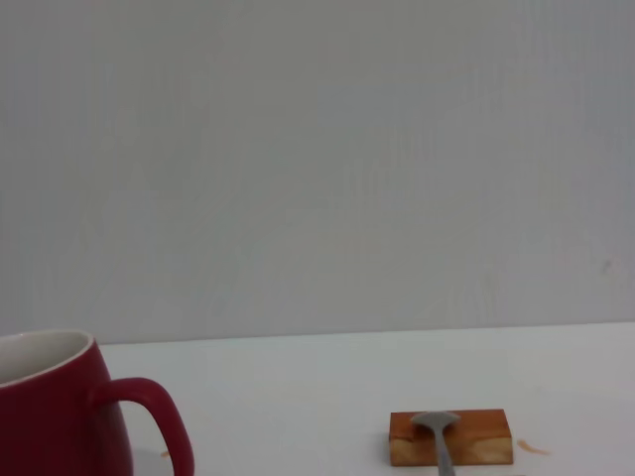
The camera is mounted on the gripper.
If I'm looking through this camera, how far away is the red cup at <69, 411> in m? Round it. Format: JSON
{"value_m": 0.26}
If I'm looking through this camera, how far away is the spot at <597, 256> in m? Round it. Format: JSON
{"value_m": 0.47}
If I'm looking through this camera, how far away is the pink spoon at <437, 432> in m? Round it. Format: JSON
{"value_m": 0.30}
